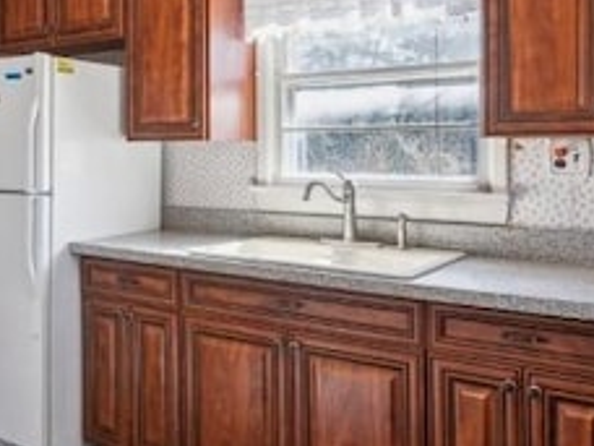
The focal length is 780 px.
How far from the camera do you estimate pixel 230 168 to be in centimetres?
338

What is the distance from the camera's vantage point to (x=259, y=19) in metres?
3.08

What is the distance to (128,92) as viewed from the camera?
3251 millimetres

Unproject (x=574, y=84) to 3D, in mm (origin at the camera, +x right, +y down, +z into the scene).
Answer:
(758, -385, 2338)

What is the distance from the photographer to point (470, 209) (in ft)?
9.33

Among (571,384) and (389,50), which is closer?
(571,384)

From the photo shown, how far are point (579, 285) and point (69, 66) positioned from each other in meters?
1.98

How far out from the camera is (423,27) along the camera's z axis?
2.98 meters

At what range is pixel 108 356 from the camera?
3042 mm

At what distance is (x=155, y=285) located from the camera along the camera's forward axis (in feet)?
9.48

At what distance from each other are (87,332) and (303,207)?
102cm

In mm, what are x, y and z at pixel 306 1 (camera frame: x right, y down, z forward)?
(18, -826, 2974)

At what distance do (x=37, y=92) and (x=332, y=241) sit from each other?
4.16 ft

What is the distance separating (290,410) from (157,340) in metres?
0.61

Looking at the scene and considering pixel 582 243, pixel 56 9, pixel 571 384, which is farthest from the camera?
pixel 56 9

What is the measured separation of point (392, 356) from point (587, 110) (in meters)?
0.88

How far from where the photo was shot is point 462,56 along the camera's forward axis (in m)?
2.91

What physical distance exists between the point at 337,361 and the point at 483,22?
1.13 m

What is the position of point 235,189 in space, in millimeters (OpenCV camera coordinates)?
(-278, -144, 3363)

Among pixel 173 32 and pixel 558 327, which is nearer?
pixel 558 327

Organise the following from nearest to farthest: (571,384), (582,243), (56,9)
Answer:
(571,384) < (582,243) < (56,9)

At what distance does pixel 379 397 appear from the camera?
2.41 meters
